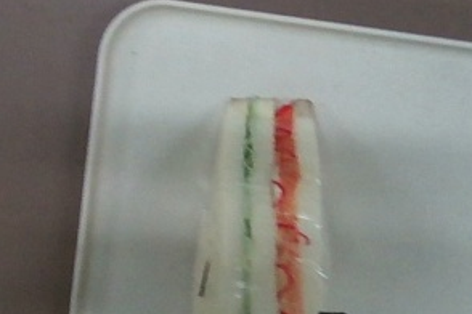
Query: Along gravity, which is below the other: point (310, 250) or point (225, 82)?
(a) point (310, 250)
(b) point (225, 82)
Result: b
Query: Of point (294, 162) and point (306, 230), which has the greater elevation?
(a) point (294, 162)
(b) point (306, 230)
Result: b
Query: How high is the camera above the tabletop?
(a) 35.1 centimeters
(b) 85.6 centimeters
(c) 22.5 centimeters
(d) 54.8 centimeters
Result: a
